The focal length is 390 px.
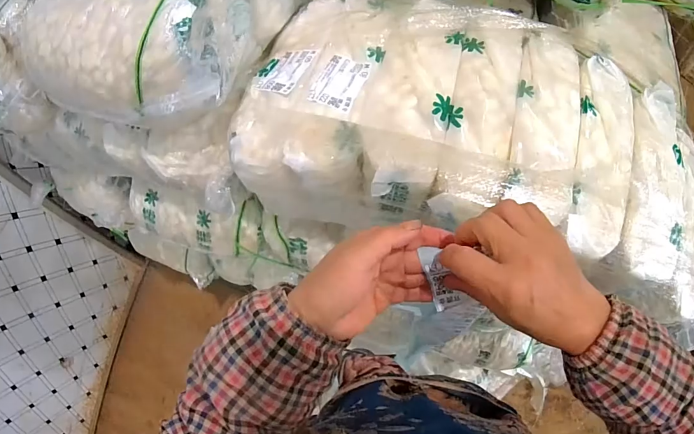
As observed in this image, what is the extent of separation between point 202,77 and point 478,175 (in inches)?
11.29

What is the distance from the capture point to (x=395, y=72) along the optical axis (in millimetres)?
389

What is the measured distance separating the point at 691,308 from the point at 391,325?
69.9 centimetres

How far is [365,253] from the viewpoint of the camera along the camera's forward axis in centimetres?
24.6

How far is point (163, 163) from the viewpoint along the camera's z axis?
17.46 inches

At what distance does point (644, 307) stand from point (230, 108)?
568 mm

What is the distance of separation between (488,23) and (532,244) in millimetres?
301

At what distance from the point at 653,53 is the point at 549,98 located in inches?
12.51

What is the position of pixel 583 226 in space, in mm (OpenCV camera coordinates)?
(222, 3, 322)

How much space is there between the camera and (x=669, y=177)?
0.32 m

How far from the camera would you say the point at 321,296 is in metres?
0.25

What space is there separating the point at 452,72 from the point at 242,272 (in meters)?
0.68

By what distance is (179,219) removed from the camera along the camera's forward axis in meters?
0.61

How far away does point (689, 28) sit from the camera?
1471 mm

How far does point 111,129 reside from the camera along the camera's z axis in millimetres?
442

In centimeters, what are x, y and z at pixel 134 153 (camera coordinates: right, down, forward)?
(-27.4, -8.9, 45.0)

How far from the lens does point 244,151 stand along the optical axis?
396 mm

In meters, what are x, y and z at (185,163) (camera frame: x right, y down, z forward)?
(-0.195, -0.068, 0.445)
